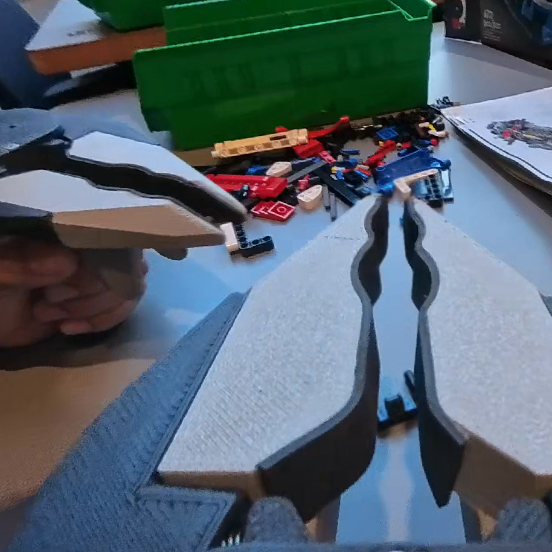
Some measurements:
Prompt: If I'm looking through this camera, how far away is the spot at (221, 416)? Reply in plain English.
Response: Close to 7.7cm.

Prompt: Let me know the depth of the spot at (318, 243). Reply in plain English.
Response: Somewhere near 11.1cm.

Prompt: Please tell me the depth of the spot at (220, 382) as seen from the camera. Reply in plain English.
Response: Close to 8.2cm.

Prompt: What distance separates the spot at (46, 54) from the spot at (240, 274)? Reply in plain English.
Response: Around 53.7cm, point to point.

